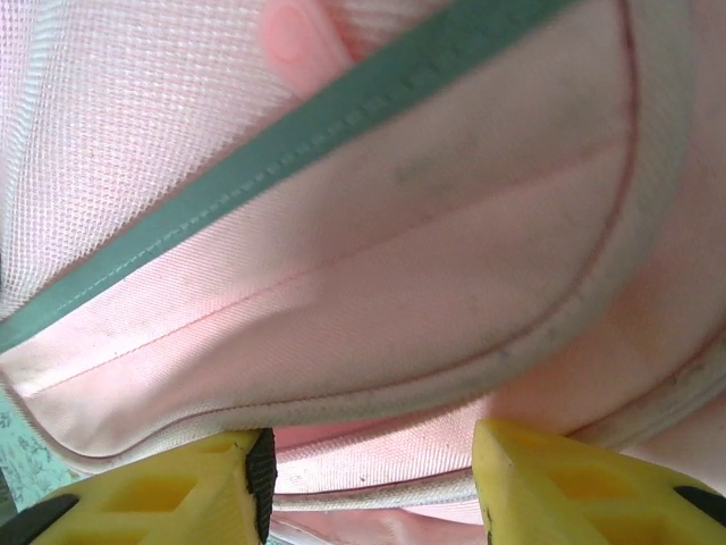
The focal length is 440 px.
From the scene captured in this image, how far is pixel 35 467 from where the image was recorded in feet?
1.569

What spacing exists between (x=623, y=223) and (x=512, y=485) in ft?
0.172

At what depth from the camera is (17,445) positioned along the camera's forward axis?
0.487 metres

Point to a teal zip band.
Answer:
(342, 114)

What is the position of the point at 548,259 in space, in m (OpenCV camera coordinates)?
(0.036, -0.003, 0.088)

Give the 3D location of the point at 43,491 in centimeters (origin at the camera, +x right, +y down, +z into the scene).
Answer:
(-35.9, 24.3, 48.7)

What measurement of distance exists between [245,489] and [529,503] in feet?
0.151

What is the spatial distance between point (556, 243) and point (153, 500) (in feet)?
0.277

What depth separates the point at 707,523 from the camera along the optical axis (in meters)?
0.055

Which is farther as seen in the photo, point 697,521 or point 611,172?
point 611,172

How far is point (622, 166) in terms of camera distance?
0.083m

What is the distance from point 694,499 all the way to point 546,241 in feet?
0.155

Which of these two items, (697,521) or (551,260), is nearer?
(697,521)

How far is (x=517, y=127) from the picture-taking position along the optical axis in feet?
0.273

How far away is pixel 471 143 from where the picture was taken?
3.32 inches

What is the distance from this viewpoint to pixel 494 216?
8.8cm

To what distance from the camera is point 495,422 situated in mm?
86

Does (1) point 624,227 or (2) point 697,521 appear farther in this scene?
(1) point 624,227
